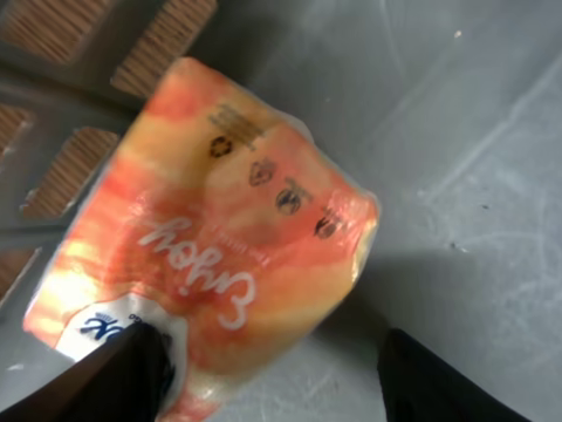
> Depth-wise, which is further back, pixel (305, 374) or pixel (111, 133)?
pixel (305, 374)
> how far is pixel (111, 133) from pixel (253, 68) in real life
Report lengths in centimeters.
3.7 centimeters
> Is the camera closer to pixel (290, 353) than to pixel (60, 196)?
nope
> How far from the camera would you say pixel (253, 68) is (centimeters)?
9.5 centimeters
